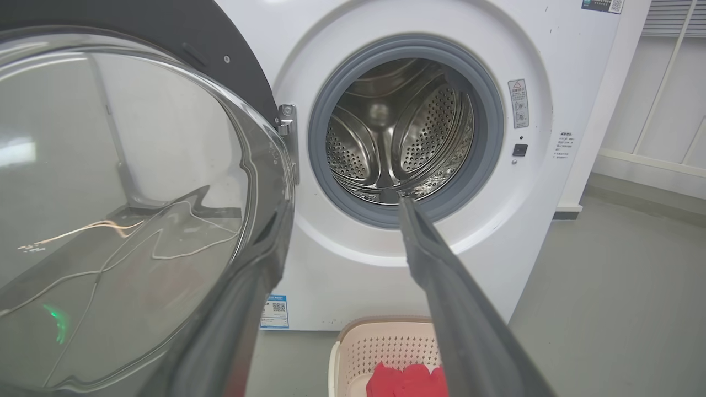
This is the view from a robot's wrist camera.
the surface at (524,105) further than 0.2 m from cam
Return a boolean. True
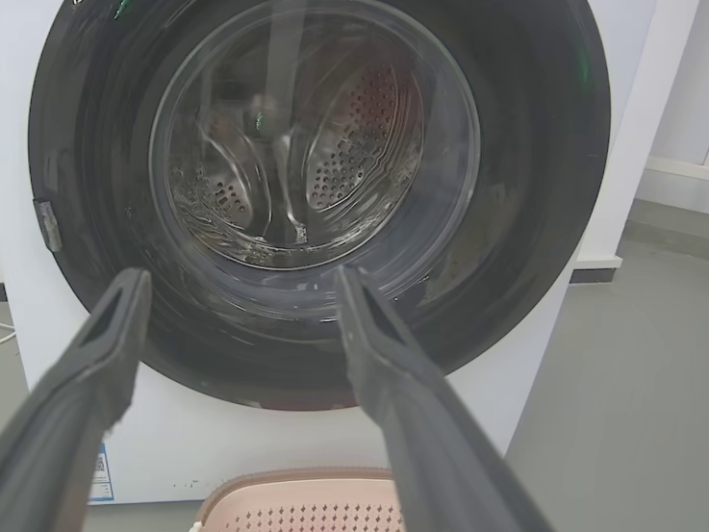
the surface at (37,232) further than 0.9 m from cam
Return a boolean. False
